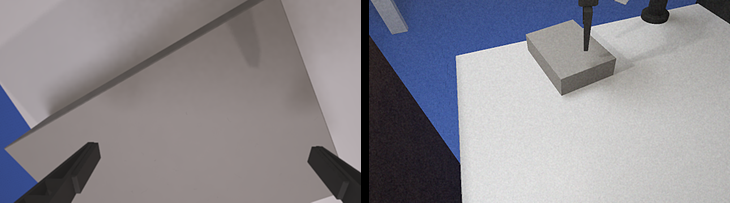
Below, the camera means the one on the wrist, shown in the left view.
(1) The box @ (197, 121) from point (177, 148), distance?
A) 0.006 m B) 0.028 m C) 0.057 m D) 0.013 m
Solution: B
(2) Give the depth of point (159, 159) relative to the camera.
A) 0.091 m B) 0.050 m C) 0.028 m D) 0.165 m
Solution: D
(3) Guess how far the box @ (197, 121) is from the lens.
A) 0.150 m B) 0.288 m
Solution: A
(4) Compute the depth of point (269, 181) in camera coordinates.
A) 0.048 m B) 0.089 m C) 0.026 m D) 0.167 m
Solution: D
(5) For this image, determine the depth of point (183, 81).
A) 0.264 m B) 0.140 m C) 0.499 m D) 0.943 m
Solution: B
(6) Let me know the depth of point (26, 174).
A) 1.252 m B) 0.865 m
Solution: A
